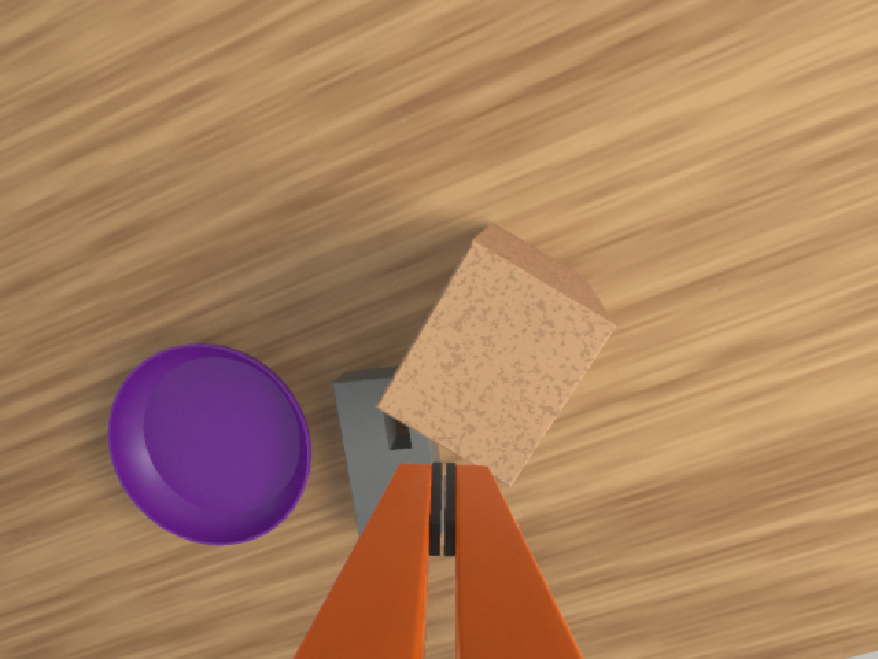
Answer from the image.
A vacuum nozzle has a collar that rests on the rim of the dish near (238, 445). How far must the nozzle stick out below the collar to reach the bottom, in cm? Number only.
1.5

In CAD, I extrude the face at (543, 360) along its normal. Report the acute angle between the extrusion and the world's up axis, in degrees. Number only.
0

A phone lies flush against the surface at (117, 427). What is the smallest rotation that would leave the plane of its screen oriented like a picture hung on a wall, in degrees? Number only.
20

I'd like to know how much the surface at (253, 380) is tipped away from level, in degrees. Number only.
0

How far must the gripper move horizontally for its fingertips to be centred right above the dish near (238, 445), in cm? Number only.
15.2

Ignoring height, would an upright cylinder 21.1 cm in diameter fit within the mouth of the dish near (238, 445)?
no

